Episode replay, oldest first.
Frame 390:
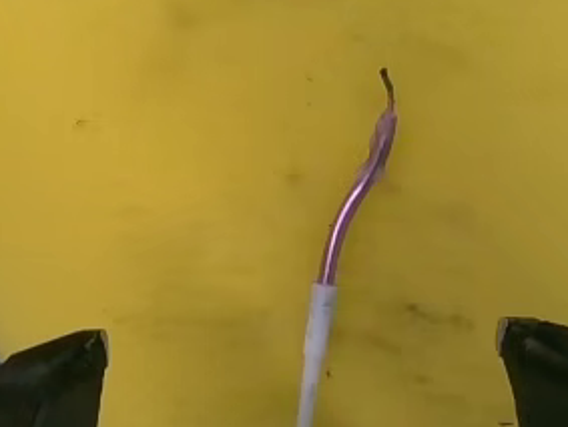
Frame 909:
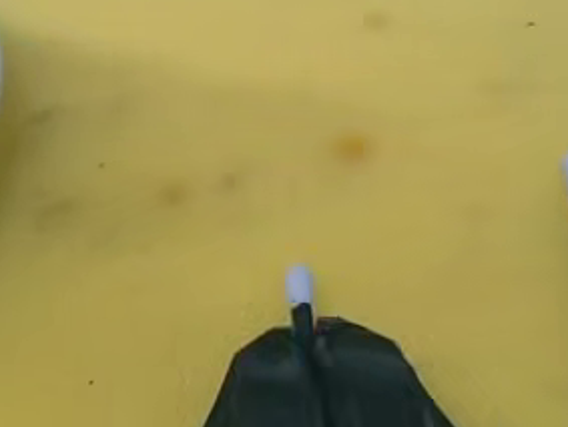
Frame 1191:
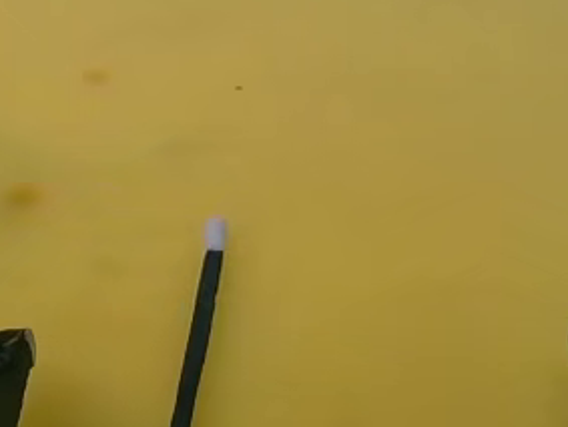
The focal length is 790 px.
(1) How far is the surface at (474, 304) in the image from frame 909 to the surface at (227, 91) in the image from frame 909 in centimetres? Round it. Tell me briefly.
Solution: Estimated: 6 centimeters.
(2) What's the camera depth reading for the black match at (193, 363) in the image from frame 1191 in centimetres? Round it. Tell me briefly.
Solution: Maybe 12 centimeters.
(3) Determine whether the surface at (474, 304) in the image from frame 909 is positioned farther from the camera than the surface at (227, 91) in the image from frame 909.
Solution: nope
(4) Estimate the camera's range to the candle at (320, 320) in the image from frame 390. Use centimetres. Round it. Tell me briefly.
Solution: 15 centimeters or so.
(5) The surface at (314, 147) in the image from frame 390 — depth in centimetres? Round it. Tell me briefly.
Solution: Close to 15 centimeters.
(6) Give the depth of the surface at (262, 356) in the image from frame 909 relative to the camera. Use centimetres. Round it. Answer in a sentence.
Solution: It's roughly 9 centimeters from the lens.
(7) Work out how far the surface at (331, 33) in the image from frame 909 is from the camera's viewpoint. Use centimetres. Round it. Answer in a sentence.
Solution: I'd estimate 16 centimeters.
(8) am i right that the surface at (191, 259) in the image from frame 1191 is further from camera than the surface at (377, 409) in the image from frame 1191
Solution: yep
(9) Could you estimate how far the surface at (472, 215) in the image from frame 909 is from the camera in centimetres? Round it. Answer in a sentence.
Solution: That's 12 centimeters.
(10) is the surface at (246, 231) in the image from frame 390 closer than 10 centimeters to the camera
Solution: nope
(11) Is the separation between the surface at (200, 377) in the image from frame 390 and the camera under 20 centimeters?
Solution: yep
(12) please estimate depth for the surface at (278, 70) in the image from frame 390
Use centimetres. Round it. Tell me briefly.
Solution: Close to 15 centimeters.
